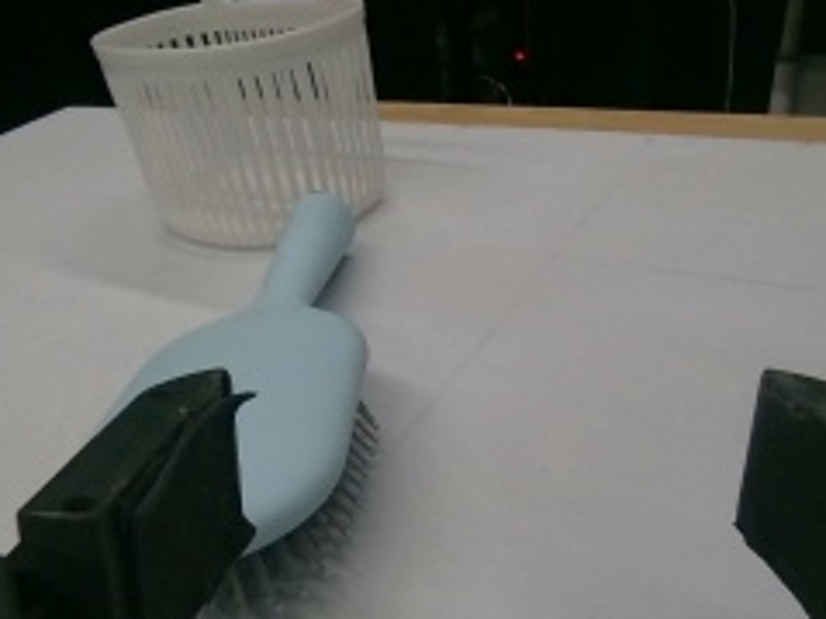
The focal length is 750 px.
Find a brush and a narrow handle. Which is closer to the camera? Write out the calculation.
Brush: pixel (288, 347), depth: about 21.8 cm
Narrow handle: pixel (316, 233), depth: about 31.3 cm
Depths: 21.8 < 31.3
Closer: brush
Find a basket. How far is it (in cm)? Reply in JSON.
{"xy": [240, 84], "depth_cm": 30.8}
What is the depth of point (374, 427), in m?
0.244
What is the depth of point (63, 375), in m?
0.295
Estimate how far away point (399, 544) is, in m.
0.205
